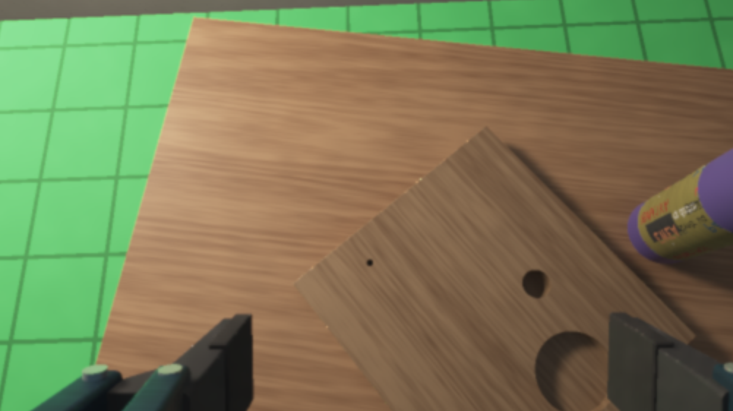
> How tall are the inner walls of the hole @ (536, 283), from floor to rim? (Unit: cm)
approximately 1.4 cm
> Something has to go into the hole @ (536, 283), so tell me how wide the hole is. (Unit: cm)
approximately 1.8 cm
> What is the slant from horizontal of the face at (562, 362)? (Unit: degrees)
approximately 0 deg
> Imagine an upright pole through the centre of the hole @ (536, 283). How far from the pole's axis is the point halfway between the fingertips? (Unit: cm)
approximately 8.8 cm
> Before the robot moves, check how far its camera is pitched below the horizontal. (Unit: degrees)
approximately 74 deg
